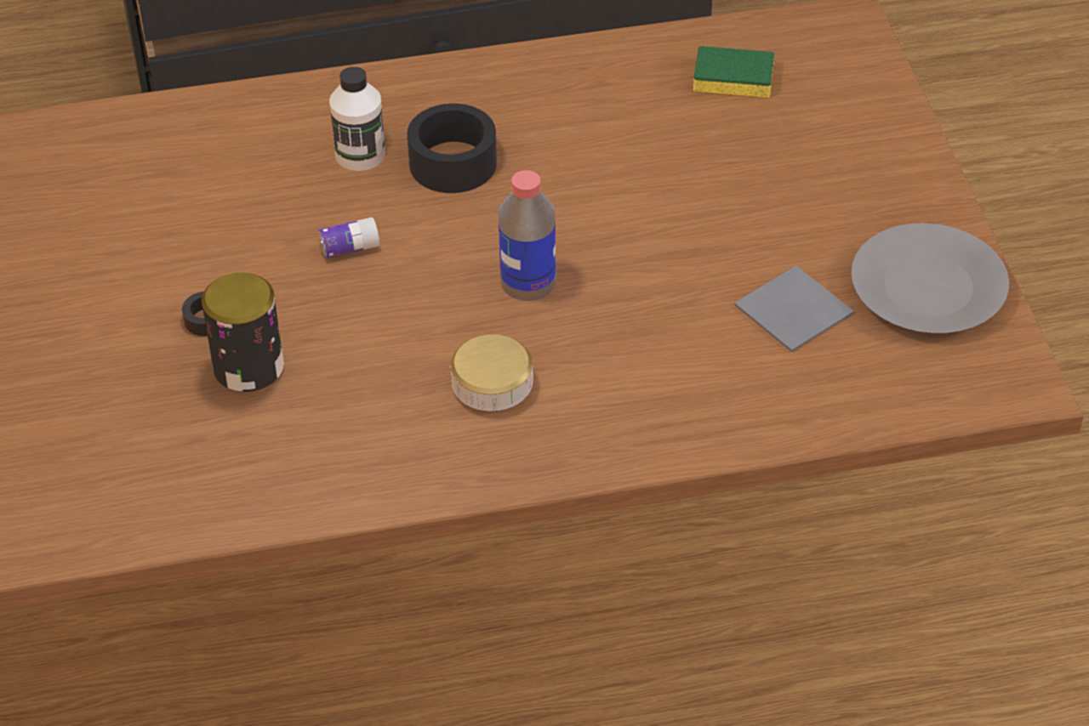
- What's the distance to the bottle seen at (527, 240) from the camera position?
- That's 2.38 meters.
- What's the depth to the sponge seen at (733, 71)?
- Estimated at 2.67 meters.
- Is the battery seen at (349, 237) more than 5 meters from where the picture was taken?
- No.
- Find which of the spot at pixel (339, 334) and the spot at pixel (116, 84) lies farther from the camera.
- The spot at pixel (116, 84) is more distant.
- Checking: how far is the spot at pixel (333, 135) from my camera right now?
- That's 2.58 meters.
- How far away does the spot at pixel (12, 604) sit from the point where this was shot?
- Maybe 2.20 meters.
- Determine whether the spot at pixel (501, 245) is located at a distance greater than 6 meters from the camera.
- No.
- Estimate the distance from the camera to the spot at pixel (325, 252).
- Its depth is about 2.48 meters.
